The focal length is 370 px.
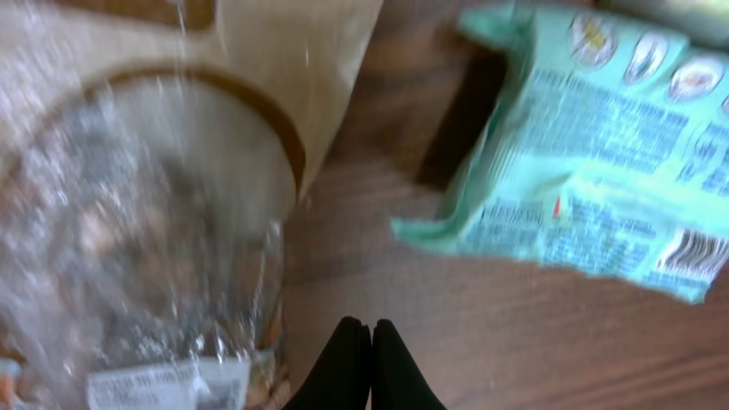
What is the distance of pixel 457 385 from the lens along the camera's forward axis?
6.95 inches

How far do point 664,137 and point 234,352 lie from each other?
0.149 meters

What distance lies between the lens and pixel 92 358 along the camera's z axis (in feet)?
0.395

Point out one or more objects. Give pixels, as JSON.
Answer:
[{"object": "clear-and-brown snack bag", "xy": [136, 228]}]

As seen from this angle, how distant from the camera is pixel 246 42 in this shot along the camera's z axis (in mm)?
104

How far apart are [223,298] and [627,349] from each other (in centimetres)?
17.6

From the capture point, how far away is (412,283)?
15.1 cm

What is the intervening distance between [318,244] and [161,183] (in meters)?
0.058

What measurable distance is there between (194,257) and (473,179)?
0.303 feet

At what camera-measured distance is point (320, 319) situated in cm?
15.9

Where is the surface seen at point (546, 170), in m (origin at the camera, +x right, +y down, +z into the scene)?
(0.051, -0.010, 0.104)

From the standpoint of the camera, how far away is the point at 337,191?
134mm

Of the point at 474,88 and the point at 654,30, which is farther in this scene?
the point at 474,88

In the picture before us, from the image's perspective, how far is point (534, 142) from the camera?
100 millimetres

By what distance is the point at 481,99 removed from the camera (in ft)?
0.395

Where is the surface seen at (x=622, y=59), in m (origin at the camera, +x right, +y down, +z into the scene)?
(0.064, -0.036, 0.091)

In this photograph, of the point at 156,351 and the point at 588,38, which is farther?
the point at 156,351

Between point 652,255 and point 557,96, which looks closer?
point 557,96
